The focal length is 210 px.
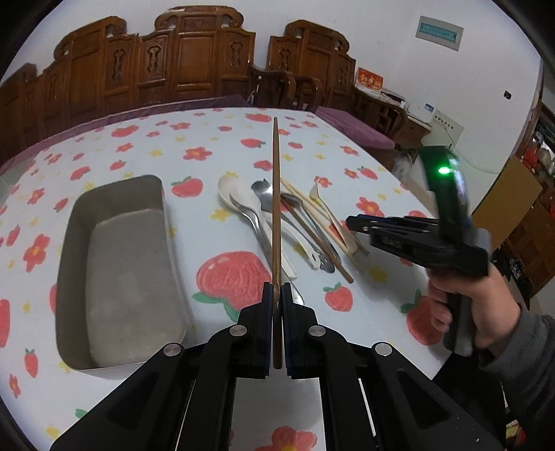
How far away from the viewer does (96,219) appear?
0.208m

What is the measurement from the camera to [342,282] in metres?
0.238

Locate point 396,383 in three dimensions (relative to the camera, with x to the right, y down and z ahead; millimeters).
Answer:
(36, 45, 46)

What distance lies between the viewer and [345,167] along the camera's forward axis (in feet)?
1.432

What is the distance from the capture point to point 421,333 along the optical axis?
0.205m

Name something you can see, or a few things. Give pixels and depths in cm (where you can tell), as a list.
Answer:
- dark wooden chopstick (276, 208)
- metal tray (114, 264): 18.8 cm
- counter (364, 312): 21.5 cm

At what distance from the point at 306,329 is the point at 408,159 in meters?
1.890

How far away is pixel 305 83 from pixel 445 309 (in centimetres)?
100.0

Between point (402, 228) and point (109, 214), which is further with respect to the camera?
point (109, 214)

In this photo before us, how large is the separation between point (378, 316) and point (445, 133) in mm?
1791

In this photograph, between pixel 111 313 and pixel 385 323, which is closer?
pixel 111 313

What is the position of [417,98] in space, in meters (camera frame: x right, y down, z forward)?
(1.187, -1.162, 1.231)

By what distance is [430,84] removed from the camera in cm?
109.4

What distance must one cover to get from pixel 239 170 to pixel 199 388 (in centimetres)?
34.0

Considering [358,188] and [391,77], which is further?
[391,77]

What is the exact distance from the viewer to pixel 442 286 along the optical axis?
15.4 centimetres

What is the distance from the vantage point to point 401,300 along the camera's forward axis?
0.234 m

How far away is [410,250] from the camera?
155 mm
